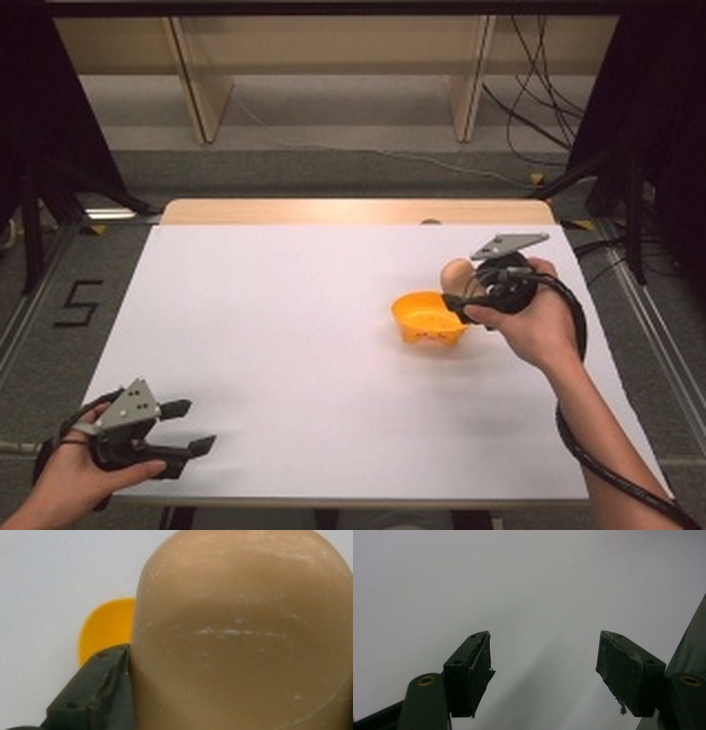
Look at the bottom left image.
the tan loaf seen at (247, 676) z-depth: 3 inches
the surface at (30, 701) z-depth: 9 inches
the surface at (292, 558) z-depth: 3 inches
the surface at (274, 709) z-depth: 3 inches
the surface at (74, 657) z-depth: 9 inches
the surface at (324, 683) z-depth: 3 inches
